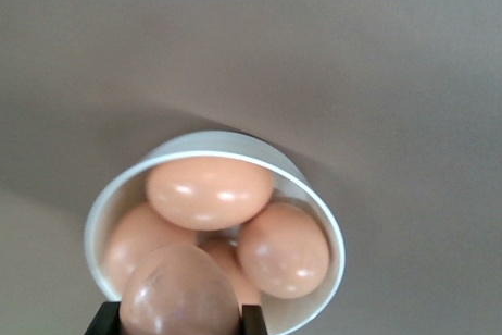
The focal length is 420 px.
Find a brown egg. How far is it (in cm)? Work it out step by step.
Position in the image: (281, 245)
Edges: (256, 217), (312, 290)
Apparent size = √((312 − 256)² + (290 − 217)²) = 92 px
Real size ≈ 4.1 cm
Depth = focal length × real size ÷ apparent size = 420 × 4.1 ÷ 92 = 18.7 cm
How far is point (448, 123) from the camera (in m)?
0.198
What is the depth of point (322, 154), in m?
0.212
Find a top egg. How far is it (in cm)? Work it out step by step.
Position in the image: (206, 194)
Edges: (147, 193), (271, 193)
Apparent size = 271 − 147 = 124 px
Real size ≈ 5.6 cm
Depth = focal length × real size ÷ apparent size = 420 × 5.6 ÷ 124 = 19.0 cm
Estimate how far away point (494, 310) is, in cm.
25.5
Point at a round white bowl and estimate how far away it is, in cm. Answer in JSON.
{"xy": [287, 315], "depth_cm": 21.2}
